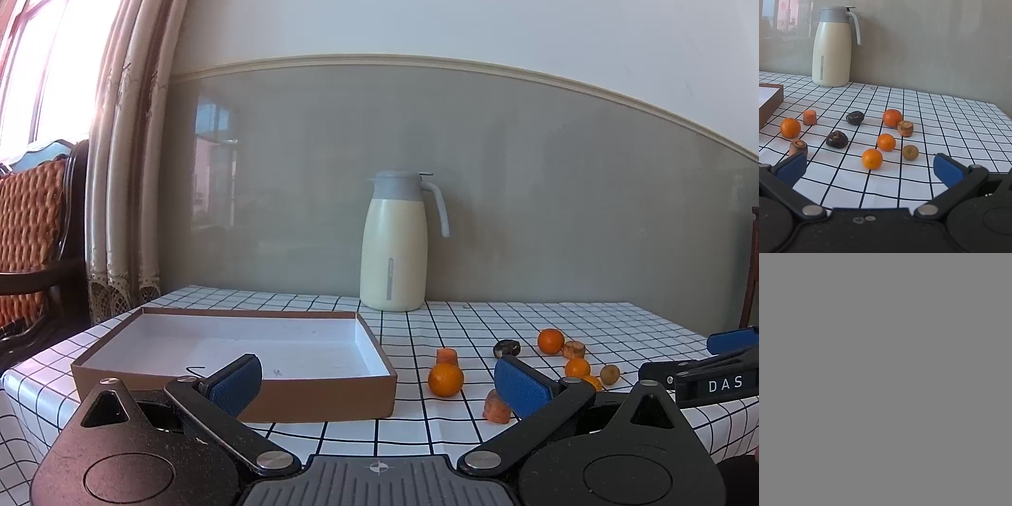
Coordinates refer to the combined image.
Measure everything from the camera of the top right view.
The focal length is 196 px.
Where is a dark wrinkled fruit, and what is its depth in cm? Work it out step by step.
Location: (836, 139)
Opposite edges: (828, 134), (846, 145)
Apparent span = sqrt((846 - 828)^2 + (145 - 134)^2) = 21 px
Real span ≈ 3.6 cm
Distance = focal length * real span / apparent span = 196 * 3.6 / 21 = 33.6 cm
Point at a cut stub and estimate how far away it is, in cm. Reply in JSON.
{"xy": [905, 128], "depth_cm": 38.9}
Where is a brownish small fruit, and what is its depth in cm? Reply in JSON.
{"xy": [910, 152], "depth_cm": 31.4}
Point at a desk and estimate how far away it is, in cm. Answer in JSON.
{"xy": [967, 124], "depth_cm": 48.1}
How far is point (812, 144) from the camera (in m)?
0.335
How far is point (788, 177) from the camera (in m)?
0.097
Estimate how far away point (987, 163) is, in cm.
32.0
